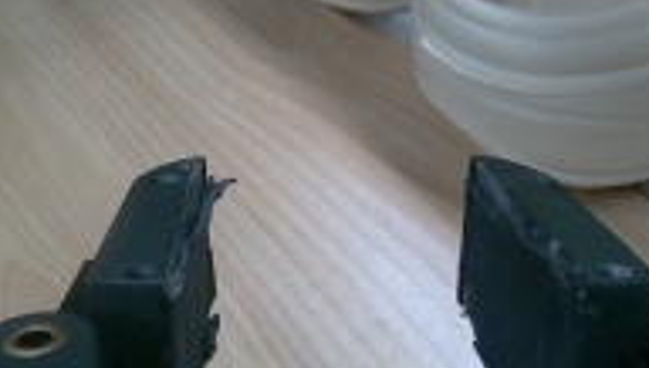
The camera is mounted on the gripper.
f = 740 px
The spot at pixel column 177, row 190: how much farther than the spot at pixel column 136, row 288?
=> 21 millimeters
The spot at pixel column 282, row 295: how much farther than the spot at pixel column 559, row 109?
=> 39 millimeters
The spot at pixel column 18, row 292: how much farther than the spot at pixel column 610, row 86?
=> 67 millimeters
